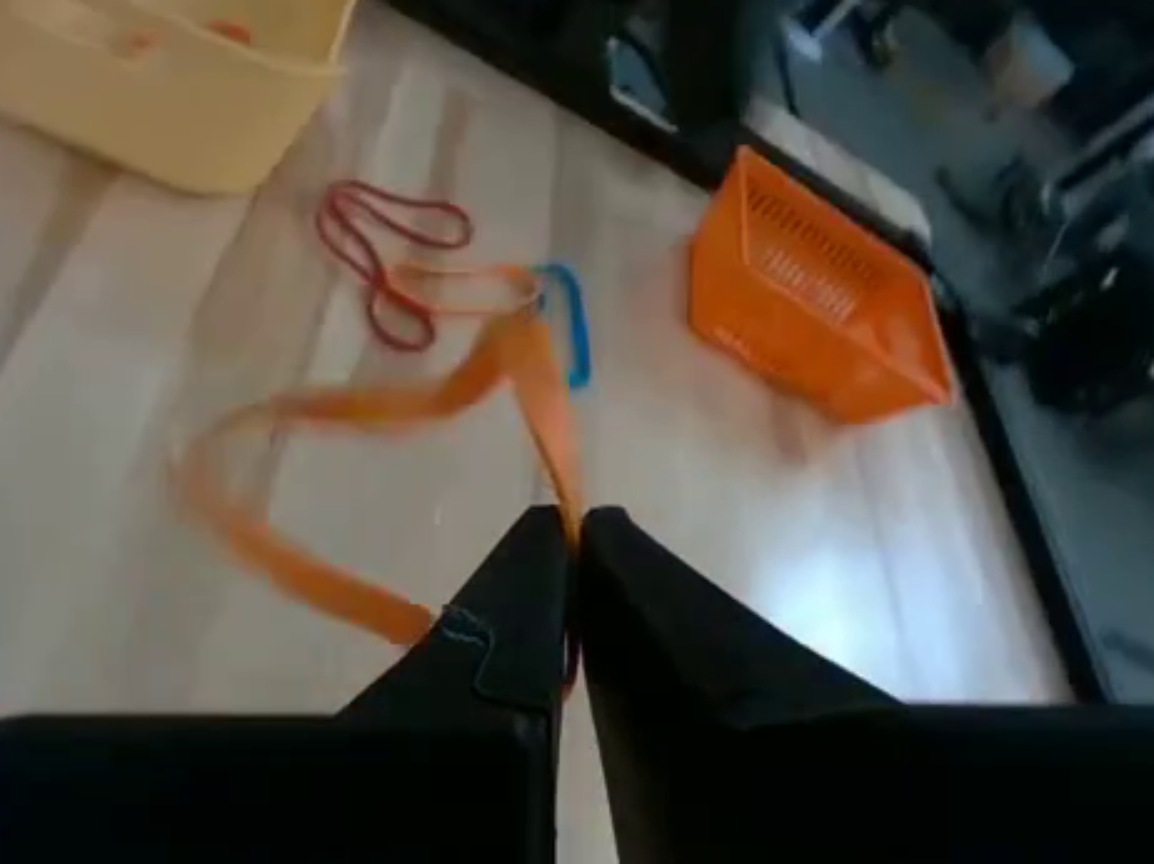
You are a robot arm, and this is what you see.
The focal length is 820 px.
Question: For a 10 cm opening, is the orange basket narrow enough? (Y/N)
Answer: N

Question: Need depth of the orange basket from the camera.
Answer: The orange basket sits about 41.7 cm away.

